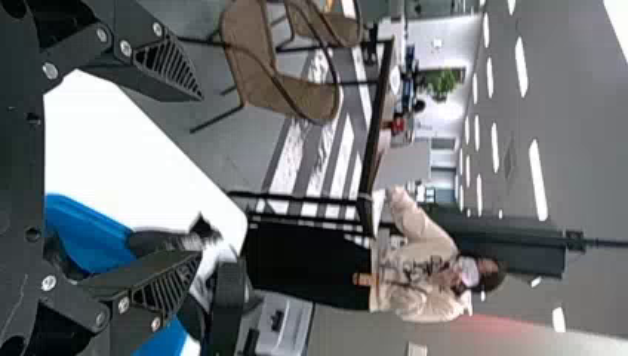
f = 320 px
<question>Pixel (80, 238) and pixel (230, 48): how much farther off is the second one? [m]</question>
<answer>0.76 metres</answer>
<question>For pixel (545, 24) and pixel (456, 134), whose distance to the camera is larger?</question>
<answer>pixel (456, 134)</answer>
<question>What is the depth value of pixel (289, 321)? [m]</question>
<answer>2.44 metres</answer>
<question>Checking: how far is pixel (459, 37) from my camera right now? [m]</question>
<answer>9.09 metres</answer>
